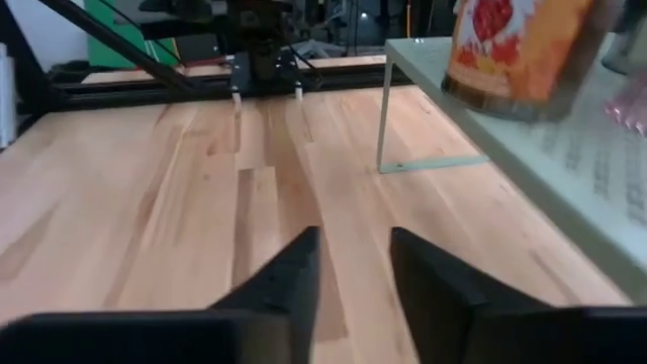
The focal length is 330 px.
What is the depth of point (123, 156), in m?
0.427
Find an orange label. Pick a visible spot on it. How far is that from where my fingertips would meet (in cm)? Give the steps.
Where the fingertips would meet: at (362, 238), depth ≈ 10.9 cm
Orange label: at (516, 34), depth ≈ 15.8 cm
Forward = object depth − fingertip depth = 15.8 − 10.9 = 4.9 cm
Right of the fingertips ≈ 8.0 cm
Down from the fingertips ≈ -9.1 cm
Total distance = √(forward² + right² + down²) = √(4.9² + 8.0² + (-9.1)²) = 13.1 cm
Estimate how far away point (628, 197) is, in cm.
12.5
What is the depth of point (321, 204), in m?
0.350
